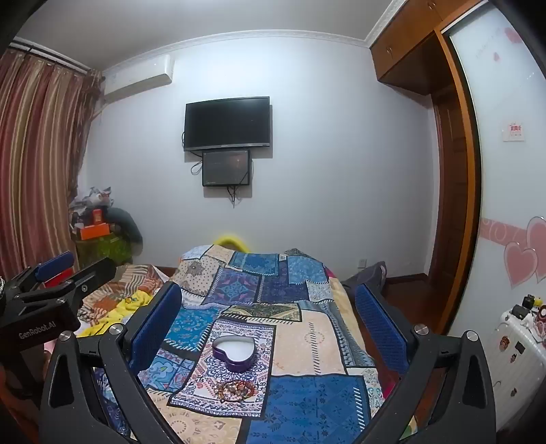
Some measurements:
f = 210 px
**Question:** More than 3.6 m between the camera and the spot at pixel (x=119, y=197)? Write 1 for yes and 0 for no.
**Answer:** 0

**Question:** More than 1 m between the camera and the spot at pixel (x=323, y=98)? Write 1 for yes and 0 for no.
**Answer:** 1

**Question:** More than 0.9 m between the camera and the spot at pixel (x=332, y=183)? Write 1 for yes and 0 for no.
**Answer:** 1

**Question:** More than 4 m between the camera and the spot at pixel (x=187, y=190)? Write 1 for yes and 0 for no.
**Answer:** 0

**Question:** More than 1 m between the camera and the spot at pixel (x=274, y=159)? Write 1 for yes and 0 for no.
**Answer:** 1

**Question:** More than 0.2 m between the camera and the spot at pixel (x=292, y=368)? Write 1 for yes and 0 for no.
**Answer:** 1

**Question:** is the spot at pixel (x=351, y=62) further away than 4 m from cam
Write 1 for yes and 0 for no.
**Answer:** 0

